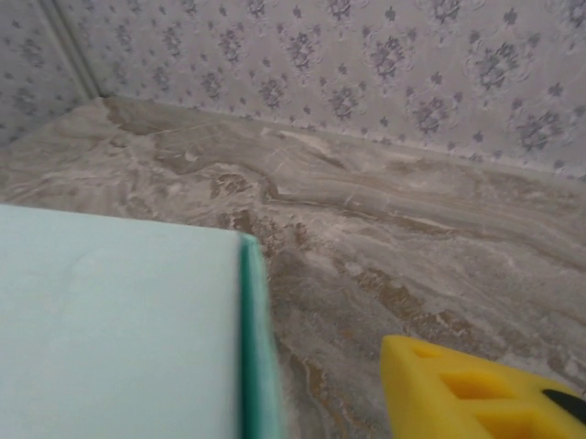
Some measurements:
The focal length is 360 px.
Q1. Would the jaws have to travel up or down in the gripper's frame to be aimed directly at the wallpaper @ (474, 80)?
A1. The gripper should go up.

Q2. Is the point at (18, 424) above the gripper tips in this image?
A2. No.

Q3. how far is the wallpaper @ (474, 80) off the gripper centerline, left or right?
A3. Should be 197mm to the right.

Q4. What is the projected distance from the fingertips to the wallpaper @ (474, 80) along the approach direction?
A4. I'd say 344mm.

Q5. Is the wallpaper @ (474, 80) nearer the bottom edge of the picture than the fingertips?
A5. No.

